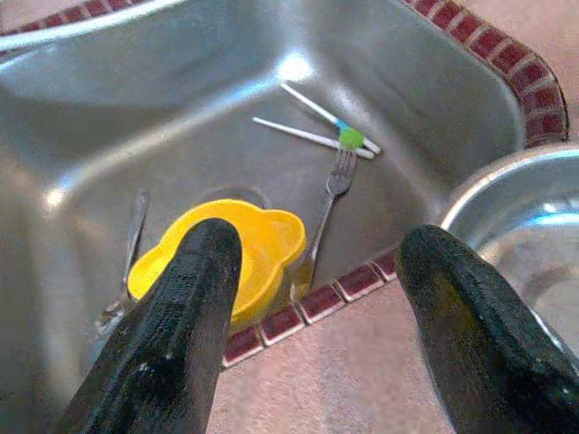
The difference in camera distance, point (72, 165) minus point (459, 56), is 137mm.
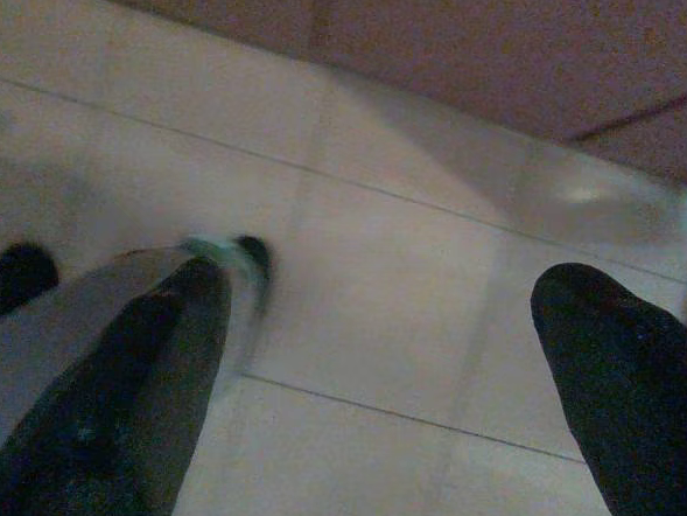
The difference in camera distance, point (62, 153) minus point (612, 440), is 518mm.
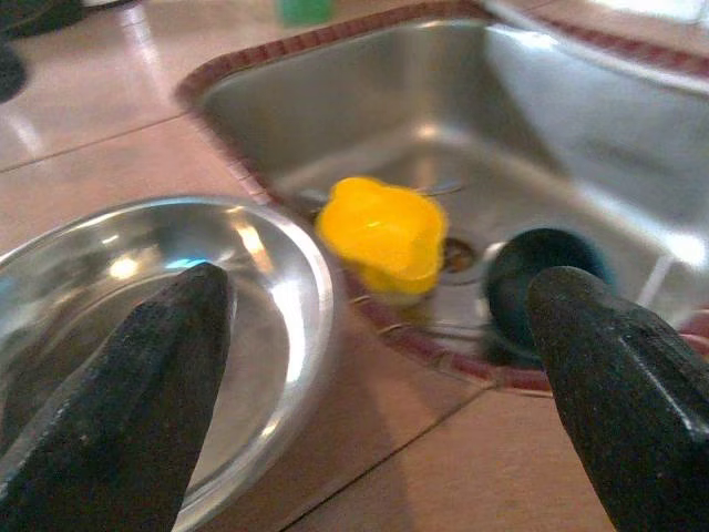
The difference in camera distance, point (198, 490) minus point (127, 370), is 63mm.
